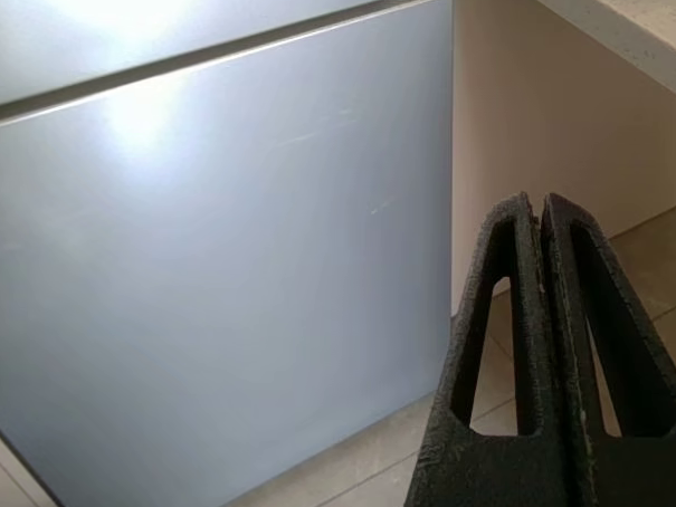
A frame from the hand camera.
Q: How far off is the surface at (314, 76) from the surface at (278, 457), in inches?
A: I'd say 26.7 inches.
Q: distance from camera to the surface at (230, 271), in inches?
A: Approximately 36.0 inches.
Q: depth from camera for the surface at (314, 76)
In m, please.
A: Looks like 0.789 meters.
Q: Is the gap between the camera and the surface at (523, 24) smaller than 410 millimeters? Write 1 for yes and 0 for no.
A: 0
